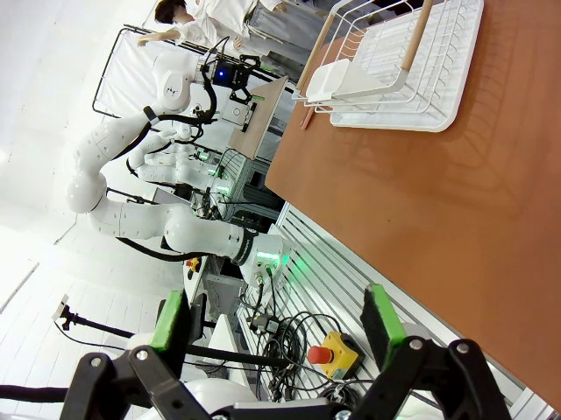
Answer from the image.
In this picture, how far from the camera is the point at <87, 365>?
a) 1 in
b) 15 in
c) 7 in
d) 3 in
d) 3 in
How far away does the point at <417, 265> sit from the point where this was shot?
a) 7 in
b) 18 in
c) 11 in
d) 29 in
b) 18 in
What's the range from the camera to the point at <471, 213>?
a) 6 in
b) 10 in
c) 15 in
c) 15 in
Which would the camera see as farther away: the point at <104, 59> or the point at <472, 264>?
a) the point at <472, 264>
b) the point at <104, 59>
b) the point at <104, 59>
